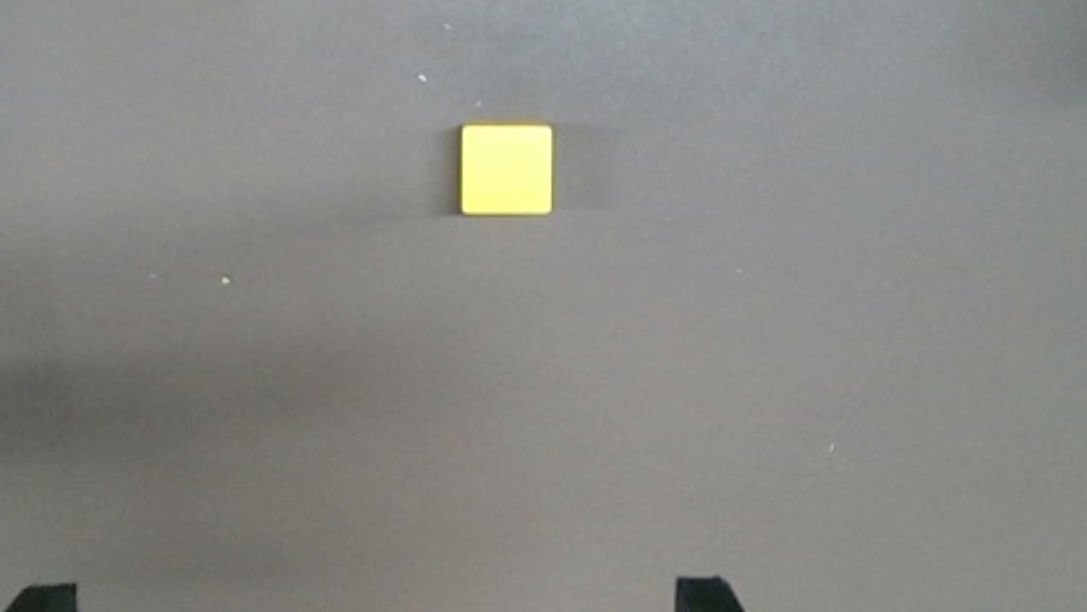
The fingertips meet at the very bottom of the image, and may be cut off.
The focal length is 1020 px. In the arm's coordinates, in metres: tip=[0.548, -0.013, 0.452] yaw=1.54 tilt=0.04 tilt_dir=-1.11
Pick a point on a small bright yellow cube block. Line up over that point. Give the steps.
Small bright yellow cube block: at (505, 155)
Going straight down, the gripper lands at: (449, 227)
Gap right in the picture: about 0.033 m
Gap up in the picture: about 0.047 m
Picture right, in the arm's axes = (cos(yaw), sin(yaw)) = (cos(1.54), sin(1.54)) = (0.031, 1.000)
Picture up, in the arm's axes = (-sin(yaw), cos(yaw)) = (-1.000, 0.031)
Move = gap right * picture right + gap up * picture up = 0.033 * (0.031, 1.000) + 0.047 * (-1.000, 0.031) = (-0.046, 0.034) m
Target = tip + move = (0.548, -0.013) + (-0.046, 0.034) = (0.502, 0.021) m
Length of the move = sqrt((-0.046)^2 + 0.034^2) = 0.057 m
Lined up before moving (within 0.02 m)? 0.057 >= 0.02, so no
